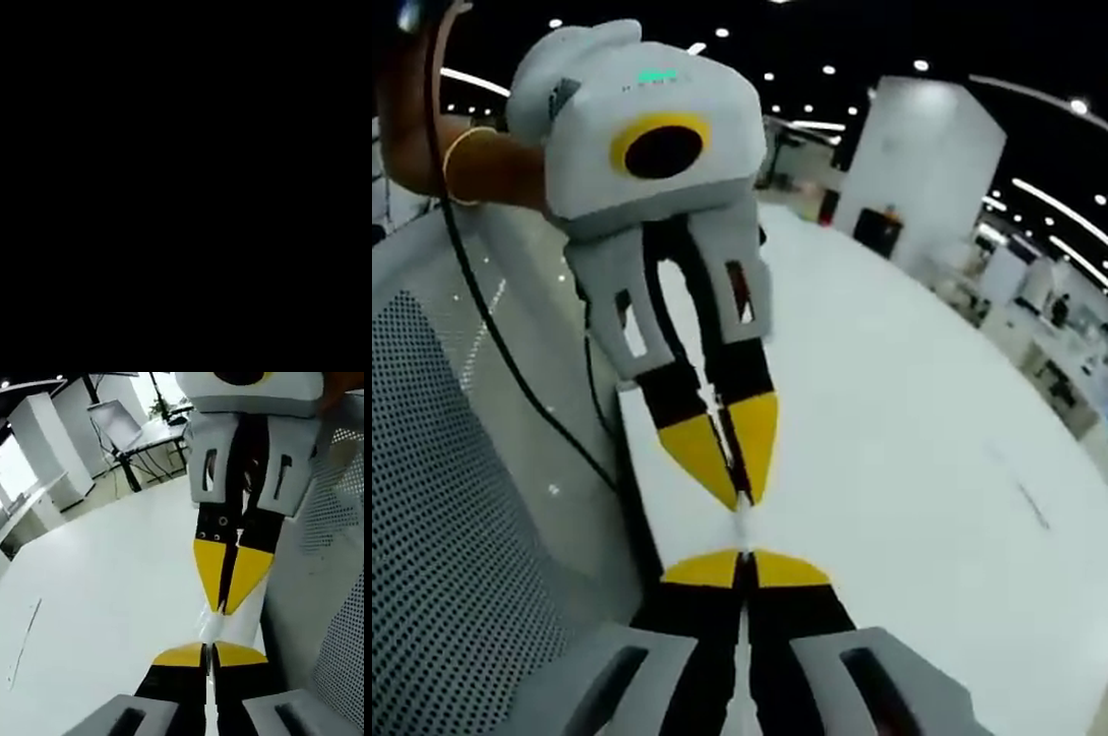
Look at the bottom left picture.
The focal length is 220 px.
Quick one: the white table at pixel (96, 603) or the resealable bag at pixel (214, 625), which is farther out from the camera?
The white table

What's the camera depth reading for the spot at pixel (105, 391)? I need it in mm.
Approximately 3430 mm

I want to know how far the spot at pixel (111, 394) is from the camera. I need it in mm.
Approximately 3472 mm

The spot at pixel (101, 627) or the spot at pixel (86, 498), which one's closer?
The spot at pixel (101, 627)

